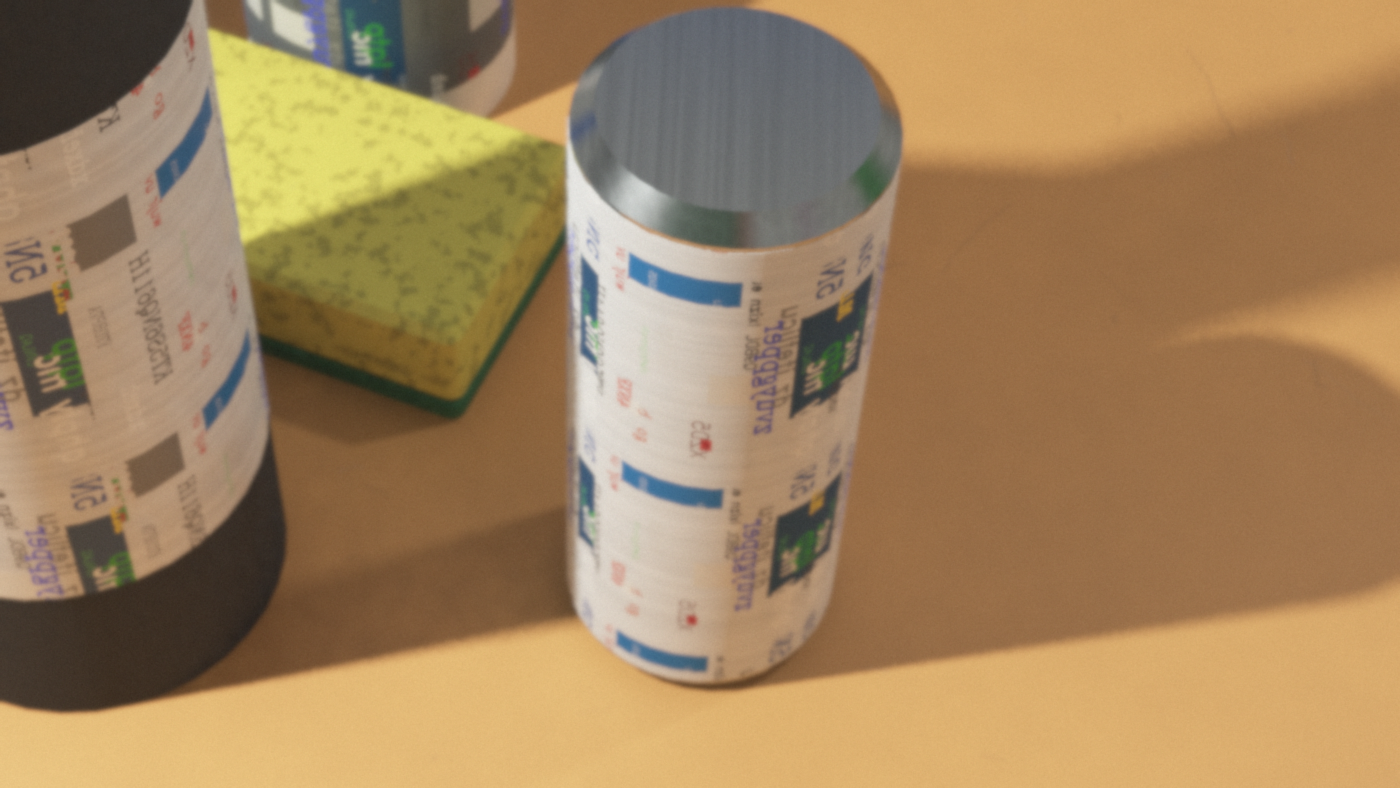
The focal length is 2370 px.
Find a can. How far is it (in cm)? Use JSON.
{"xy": [719, 331], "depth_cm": 37.2}
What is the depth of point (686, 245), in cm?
35.8
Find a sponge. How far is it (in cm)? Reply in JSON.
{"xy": [384, 225], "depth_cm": 49.3}
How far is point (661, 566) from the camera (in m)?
0.43
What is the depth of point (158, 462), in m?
0.40
